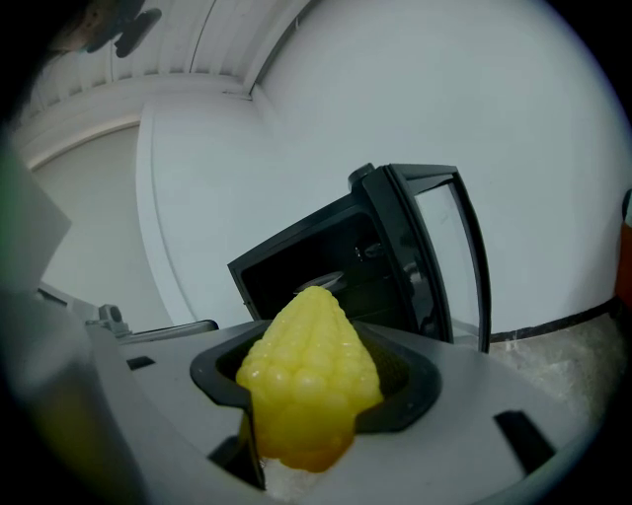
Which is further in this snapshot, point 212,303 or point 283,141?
point 283,141

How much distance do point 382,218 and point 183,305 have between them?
2.657ft

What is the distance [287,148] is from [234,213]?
25.97 inches

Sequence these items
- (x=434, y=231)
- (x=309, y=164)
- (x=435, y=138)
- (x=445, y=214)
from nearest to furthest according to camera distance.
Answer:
(x=434, y=231) < (x=445, y=214) < (x=435, y=138) < (x=309, y=164)

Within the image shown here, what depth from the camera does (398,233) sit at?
0.165 metres

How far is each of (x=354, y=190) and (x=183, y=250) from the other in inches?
30.95

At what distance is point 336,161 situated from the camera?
833 millimetres

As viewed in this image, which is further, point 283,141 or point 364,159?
point 283,141

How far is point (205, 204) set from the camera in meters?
0.683

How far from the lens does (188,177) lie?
2.101 feet

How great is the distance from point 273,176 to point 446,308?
1.154m

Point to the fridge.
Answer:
(345,265)

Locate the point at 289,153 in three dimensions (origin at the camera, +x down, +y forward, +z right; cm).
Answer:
(-73.7, 100.0, -20.3)

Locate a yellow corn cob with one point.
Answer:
[309, 381]

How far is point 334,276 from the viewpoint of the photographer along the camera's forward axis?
0.443 metres

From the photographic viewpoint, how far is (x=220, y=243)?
2.277 feet

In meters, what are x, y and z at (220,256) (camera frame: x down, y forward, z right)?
(0.030, 0.679, -0.485)

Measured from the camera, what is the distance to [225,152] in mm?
809

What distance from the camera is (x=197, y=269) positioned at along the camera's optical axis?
0.595 m
